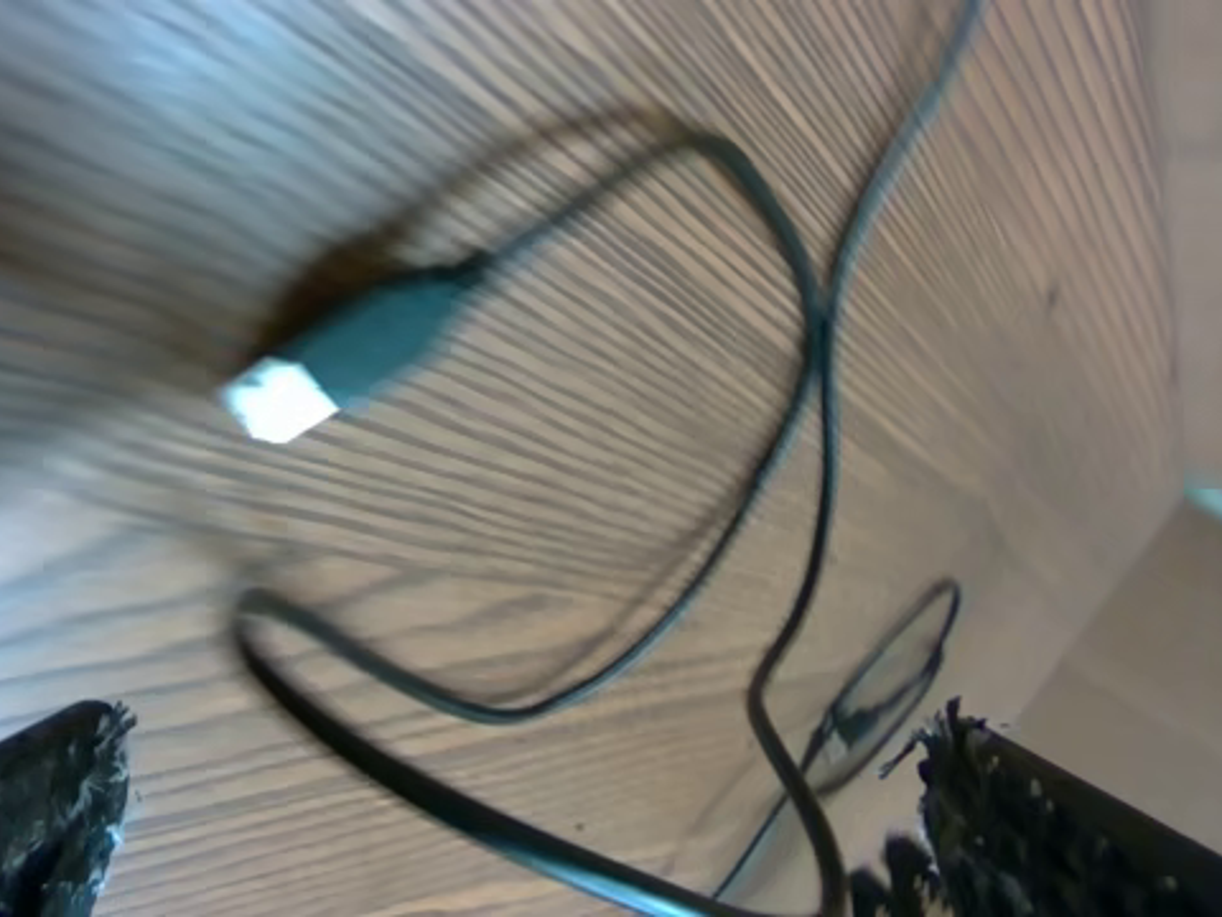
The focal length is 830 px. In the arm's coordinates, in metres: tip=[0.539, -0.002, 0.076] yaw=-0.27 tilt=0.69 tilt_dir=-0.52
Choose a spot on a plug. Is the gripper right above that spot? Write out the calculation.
Plug: pixel (342, 360)
Spot straight below the gripper: (247, 439)
Error right in the image ≈ 0.015 m
Error up in the image ≈ 0.016 m
Image right, in the arm's axes = (cos(yaw), sin(yaw)) = (cos(-0.27), sin(-0.27)) = (0.964, -0.267)
Image up, in the arm's axes = (-sin(yaw), cos(yaw)) = (0.267, 0.964)
Move = error right * image right + error up * image up = 0.015 * (0.964, -0.267) + 0.016 * (0.267, 0.964) = (0.019, 0.011) m
New position = tip + move = (0.539, -0.002) + (0.019, 0.011) = (0.558, 0.009) m
Distance to move = sqrt(0.019^2 + 0.011^2) = 0.022 m
Lined up (within 0.02 m)? 0.022 >= 0.02, so no
